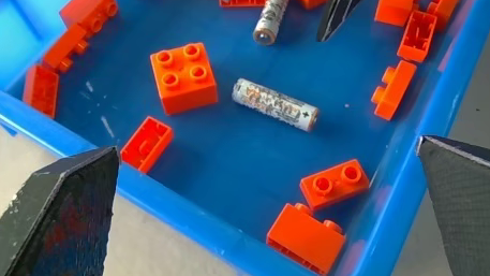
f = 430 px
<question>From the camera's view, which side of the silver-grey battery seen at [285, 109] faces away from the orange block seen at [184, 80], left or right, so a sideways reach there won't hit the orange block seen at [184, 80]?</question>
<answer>right</answer>
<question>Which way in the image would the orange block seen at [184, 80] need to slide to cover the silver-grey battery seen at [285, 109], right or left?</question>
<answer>right</answer>
